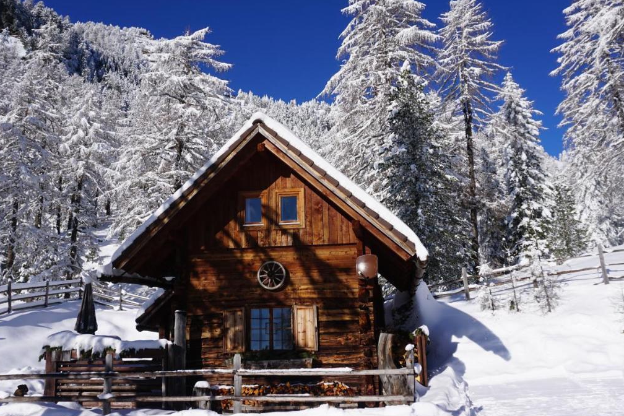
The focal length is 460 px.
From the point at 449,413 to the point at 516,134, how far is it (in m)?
25.3

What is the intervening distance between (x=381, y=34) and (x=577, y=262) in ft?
53.5

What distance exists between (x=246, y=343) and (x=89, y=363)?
3.58m

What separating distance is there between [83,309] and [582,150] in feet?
94.7

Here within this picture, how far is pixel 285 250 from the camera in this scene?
38.9 feet

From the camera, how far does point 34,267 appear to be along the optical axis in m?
30.7

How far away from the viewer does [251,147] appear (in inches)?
461

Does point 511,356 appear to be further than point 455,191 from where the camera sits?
No

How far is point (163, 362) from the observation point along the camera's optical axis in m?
10.6

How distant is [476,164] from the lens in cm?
3034

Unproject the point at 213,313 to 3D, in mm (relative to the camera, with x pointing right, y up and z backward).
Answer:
(-2541, -2707, -11849)

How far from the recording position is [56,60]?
3487 centimetres

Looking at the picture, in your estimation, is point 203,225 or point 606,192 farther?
point 606,192

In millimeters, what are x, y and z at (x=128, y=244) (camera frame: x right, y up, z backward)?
(-4305, -844, -10737)

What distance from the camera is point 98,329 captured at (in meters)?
23.4

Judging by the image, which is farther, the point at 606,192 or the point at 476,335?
the point at 606,192

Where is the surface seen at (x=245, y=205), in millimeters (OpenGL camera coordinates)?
(-1768, 63, -12136)

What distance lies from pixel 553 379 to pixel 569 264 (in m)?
14.2

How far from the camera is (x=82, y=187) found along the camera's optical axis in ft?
115

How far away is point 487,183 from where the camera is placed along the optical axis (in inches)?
1153

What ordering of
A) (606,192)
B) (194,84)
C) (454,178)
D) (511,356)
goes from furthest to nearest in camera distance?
(606,192) → (194,84) → (454,178) → (511,356)

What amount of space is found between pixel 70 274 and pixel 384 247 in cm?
2633

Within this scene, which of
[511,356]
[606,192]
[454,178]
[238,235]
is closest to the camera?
[238,235]
